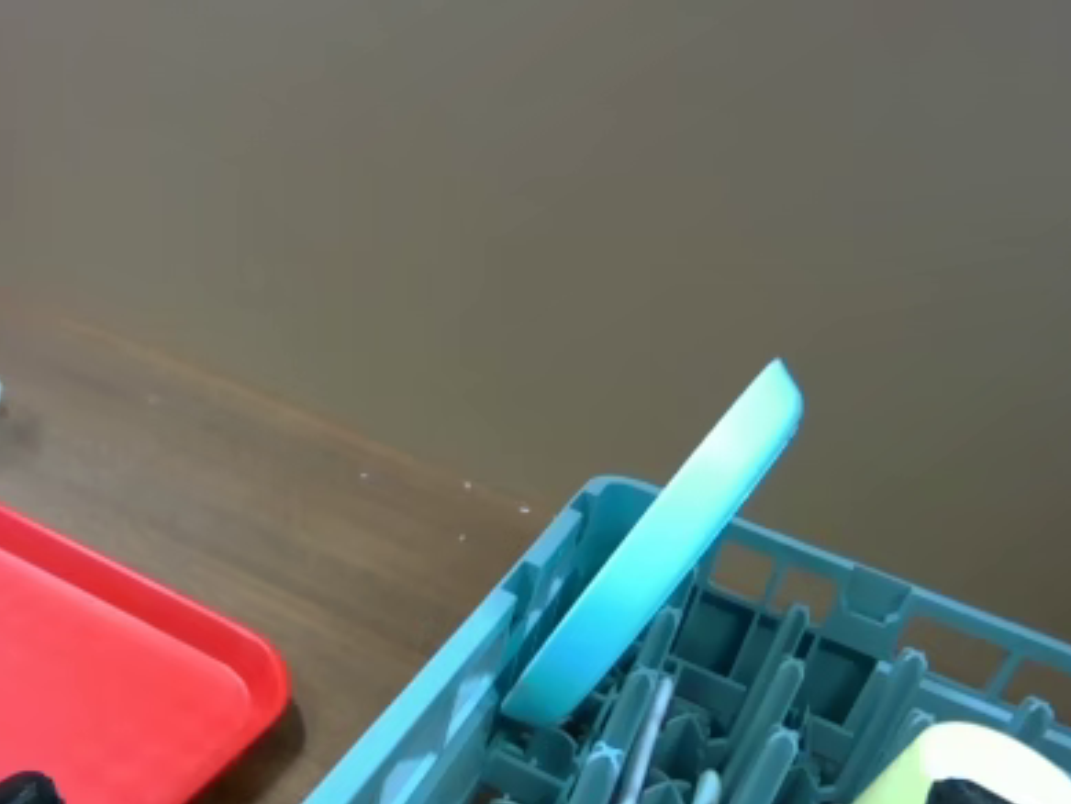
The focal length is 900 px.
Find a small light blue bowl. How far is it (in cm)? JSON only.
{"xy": [675, 532], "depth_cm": 29.5}
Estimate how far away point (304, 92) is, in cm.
63.2
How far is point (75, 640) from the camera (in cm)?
39.5
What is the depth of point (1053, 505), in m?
0.54
